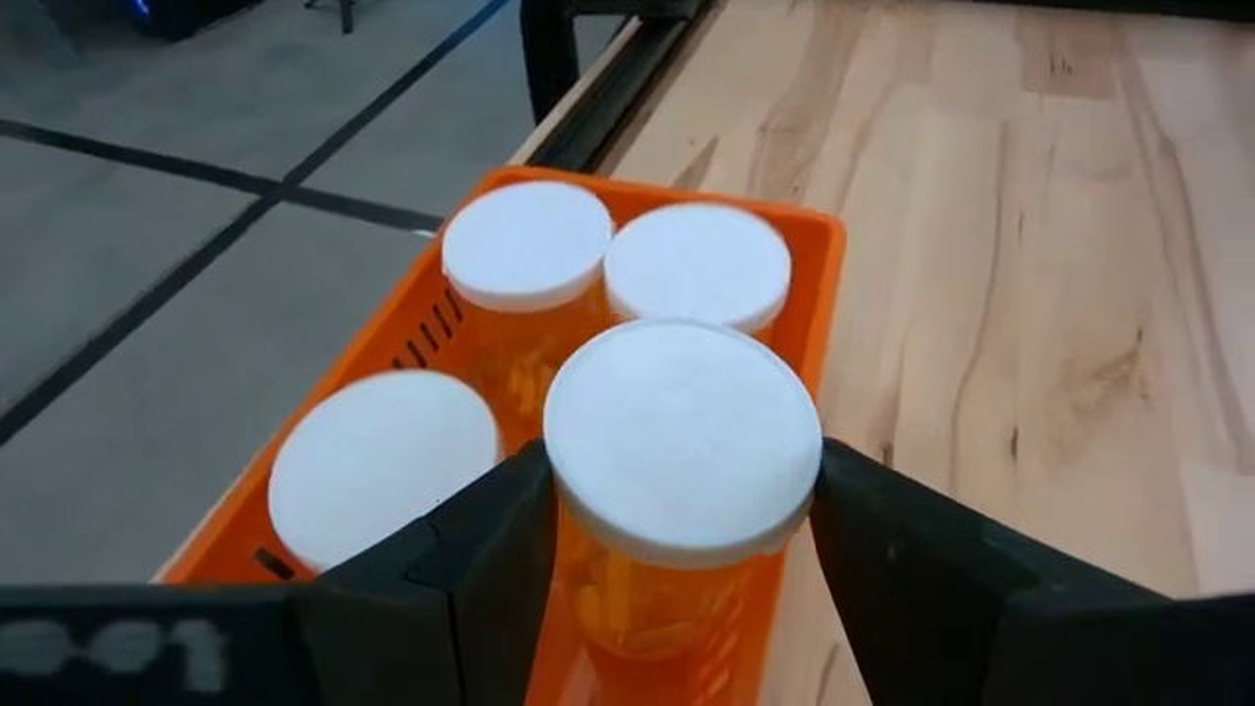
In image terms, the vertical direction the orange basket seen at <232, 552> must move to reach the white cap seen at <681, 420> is up.
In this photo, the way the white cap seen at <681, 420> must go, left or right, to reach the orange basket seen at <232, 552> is left.
